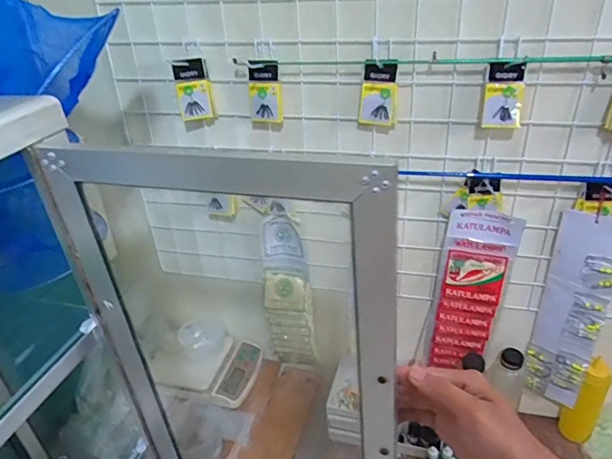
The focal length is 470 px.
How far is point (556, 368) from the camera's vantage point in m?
0.855

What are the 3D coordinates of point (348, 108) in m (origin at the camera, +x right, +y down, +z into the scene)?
(0.066, -0.188, 0.738)

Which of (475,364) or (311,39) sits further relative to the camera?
(475,364)

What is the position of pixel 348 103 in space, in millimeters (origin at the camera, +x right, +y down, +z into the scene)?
(66, -196, 734)

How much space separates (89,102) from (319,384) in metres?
0.717

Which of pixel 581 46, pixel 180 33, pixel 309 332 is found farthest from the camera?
pixel 309 332

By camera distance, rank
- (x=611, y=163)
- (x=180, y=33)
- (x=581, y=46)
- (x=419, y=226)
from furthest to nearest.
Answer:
(x=419, y=226)
(x=180, y=33)
(x=611, y=163)
(x=581, y=46)

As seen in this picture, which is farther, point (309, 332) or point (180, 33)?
point (309, 332)

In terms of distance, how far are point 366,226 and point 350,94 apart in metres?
0.448

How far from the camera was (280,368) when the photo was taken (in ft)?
3.362

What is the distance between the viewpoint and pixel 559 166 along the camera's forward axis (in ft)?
2.336

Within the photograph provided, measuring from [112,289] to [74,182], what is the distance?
0.370 feet

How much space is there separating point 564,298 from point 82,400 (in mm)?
857

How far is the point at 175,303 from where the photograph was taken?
3.390ft

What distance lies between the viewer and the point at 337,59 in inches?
27.61

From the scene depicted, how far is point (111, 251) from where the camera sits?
100.0 centimetres

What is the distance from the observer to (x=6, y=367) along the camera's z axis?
2.193 ft

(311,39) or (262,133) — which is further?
(262,133)

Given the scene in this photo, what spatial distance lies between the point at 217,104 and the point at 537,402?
860mm

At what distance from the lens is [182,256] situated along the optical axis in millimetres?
976

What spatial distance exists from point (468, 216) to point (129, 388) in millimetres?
555

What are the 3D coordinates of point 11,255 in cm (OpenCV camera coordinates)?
(-41.3, 3.6, 67.0)

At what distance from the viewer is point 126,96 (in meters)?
0.826
